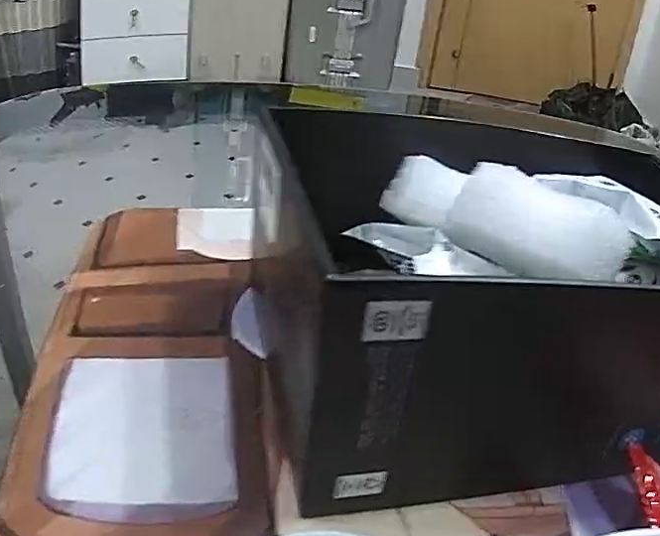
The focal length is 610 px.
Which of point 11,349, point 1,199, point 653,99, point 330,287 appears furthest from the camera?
point 653,99

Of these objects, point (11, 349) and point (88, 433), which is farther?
point (11, 349)

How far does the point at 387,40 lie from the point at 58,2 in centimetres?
105.1

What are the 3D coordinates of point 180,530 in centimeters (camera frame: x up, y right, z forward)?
(-6.6, -4.0, 14.3)

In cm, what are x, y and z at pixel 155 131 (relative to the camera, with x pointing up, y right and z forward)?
(10.3, -12.5, 42.5)

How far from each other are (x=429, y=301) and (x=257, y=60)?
1.880m

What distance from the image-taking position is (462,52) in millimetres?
2356

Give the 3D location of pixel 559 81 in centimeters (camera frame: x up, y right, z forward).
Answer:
(85.4, 95.7, 244.5)

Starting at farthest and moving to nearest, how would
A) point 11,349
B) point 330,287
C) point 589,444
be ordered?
point 11,349
point 589,444
point 330,287

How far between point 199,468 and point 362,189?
0.121 metres

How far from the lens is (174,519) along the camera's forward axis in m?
0.146

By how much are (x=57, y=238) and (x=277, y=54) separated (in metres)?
1.711

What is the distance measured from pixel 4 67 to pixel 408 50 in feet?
4.907

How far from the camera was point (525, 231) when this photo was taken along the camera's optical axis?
169 mm

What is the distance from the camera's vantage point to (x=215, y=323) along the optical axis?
221 millimetres

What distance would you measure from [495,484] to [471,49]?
8.054 feet

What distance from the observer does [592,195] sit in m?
0.198

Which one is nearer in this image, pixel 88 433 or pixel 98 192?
pixel 88 433

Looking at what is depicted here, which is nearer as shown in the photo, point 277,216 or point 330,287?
point 330,287

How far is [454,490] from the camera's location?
0.156 m

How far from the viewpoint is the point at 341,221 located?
23.6 centimetres

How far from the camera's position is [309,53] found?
6.041ft

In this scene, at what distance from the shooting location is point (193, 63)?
1838 mm
